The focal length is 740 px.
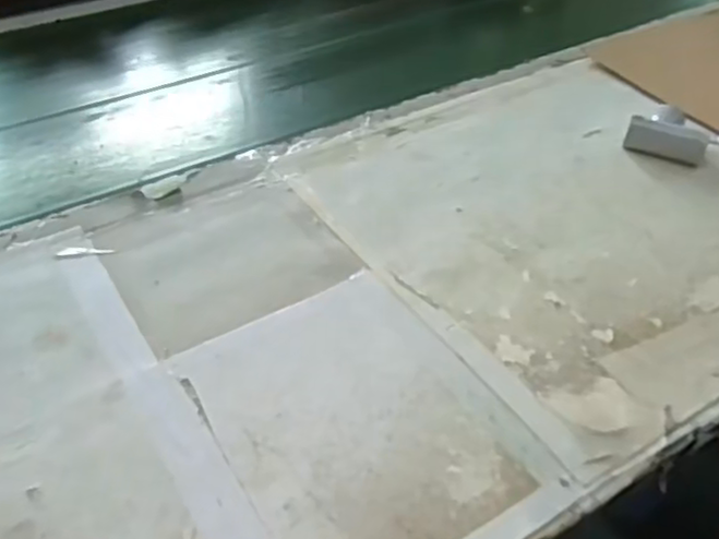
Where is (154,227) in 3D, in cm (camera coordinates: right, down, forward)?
(-18.7, -3.8, 65.9)

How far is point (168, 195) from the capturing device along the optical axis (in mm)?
689

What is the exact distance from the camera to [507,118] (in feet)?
2.70

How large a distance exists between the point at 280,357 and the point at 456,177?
28.3 centimetres

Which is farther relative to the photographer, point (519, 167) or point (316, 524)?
point (519, 167)

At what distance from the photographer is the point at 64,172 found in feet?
2.39

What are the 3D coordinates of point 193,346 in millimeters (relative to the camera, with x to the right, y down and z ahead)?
(-127, 58, 564)

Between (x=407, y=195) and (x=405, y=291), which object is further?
(x=407, y=195)

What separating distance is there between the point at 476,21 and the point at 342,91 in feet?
1.24

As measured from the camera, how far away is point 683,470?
135.0 centimetres

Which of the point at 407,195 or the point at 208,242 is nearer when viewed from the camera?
the point at 208,242

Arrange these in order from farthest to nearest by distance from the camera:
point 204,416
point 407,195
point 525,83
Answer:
point 525,83 → point 407,195 → point 204,416

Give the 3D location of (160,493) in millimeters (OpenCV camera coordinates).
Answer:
(-127, 142, 477)

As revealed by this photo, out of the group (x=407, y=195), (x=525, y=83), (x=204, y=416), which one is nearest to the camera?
(x=204, y=416)

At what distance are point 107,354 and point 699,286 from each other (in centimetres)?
48.6

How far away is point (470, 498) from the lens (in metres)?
0.50

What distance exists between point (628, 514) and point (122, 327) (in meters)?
1.05

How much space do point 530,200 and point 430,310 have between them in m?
0.18

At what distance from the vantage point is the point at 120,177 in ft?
2.40

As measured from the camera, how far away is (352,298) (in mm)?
616

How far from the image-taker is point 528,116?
0.83m

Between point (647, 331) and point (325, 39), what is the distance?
2.691 ft

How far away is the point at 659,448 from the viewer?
0.54 m
